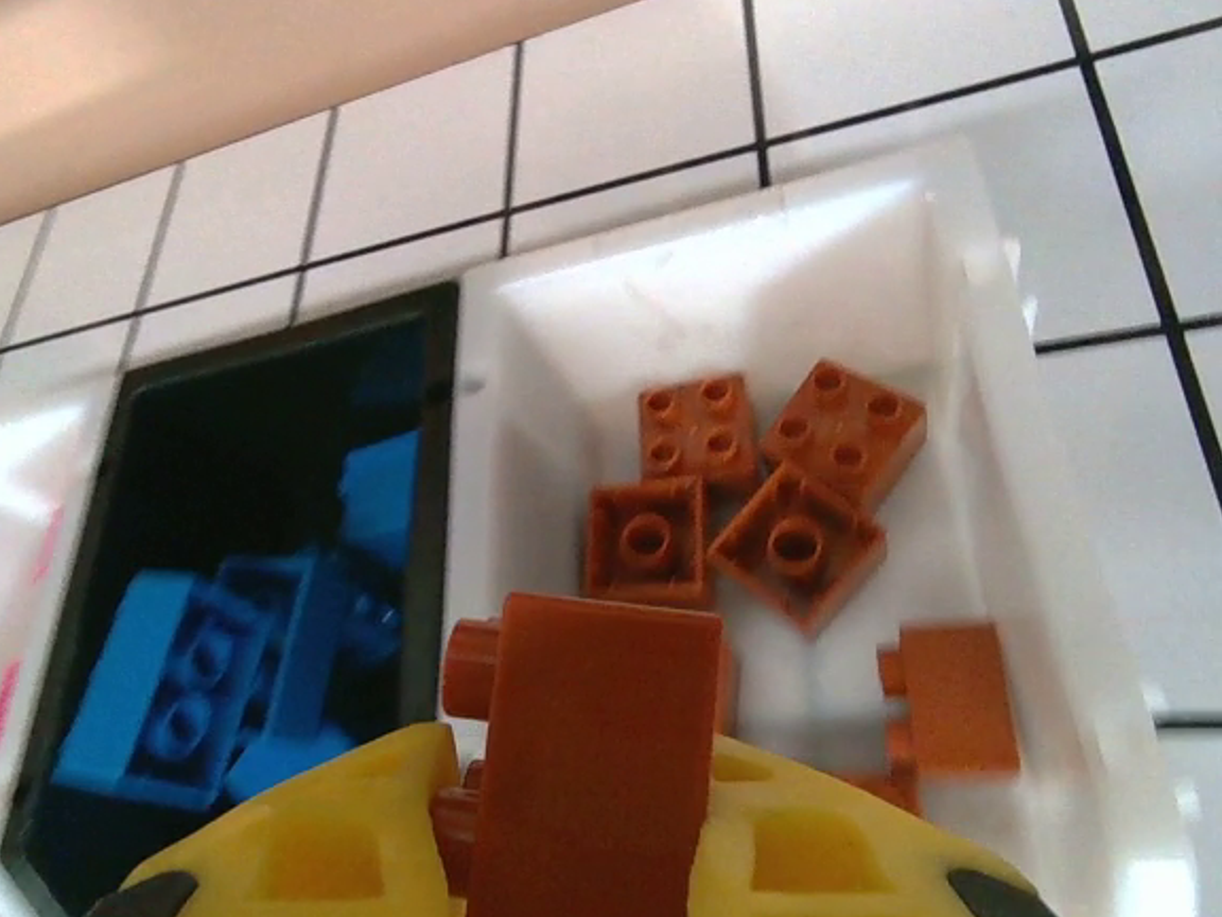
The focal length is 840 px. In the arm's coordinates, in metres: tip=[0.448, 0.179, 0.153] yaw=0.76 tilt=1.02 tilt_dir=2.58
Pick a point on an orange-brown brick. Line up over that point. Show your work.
Orange-brown brick: at (588, 784)
Where the gripper would land: (563, 783)
Offset right in the picture ~ 0.014 m
Offset up in the picture ~ -0.005 m
Picture right, in the arm's axes = (cos(yaw), sin(yaw)) = (cos(0.76), sin(0.76)) = (0.725, 0.689)
Picture up, in the arm's axes = (-sin(yaw), cos(yaw)) = (-0.689, 0.725)
Move = offset right * picture right + offset up * picture up = 0.014 * (0.725, 0.689) + (-0.005) * (-0.689, 0.725) = (0.014, 0.006) m
Target = tip + move = (0.448, 0.179) + (0.014, 0.006) = (0.462, 0.185) m
Length of the move = sqrt(0.014**2 + 0.006**2) = 0.015 m
Lined up before the move (within 0.02 m)? 0.015 < 0.02, so yes
